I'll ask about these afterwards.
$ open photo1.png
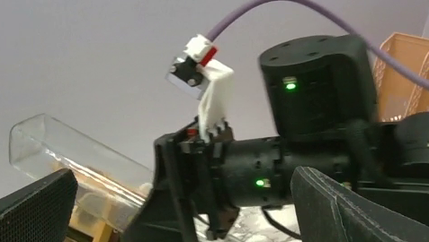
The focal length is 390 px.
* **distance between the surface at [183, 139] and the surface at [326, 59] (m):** 0.13
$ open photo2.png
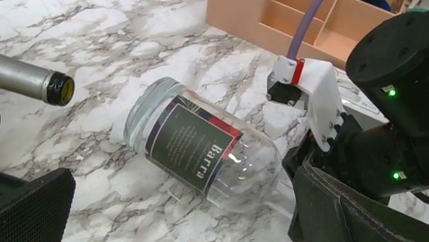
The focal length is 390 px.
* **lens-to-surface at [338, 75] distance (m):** 0.51
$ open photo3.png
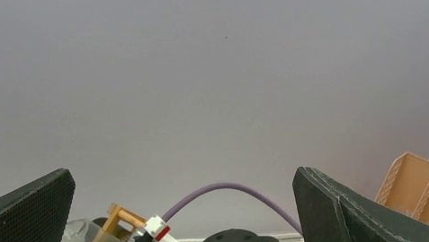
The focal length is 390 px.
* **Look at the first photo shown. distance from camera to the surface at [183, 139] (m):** 0.31
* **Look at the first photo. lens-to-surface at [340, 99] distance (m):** 0.25
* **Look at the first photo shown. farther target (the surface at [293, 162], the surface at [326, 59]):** surface at [293, 162]
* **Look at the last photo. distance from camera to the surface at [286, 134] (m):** 0.89
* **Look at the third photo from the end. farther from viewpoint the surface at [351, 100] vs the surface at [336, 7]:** surface at [336, 7]
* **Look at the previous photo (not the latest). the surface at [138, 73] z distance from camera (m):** 0.53
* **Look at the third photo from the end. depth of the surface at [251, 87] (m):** 0.82
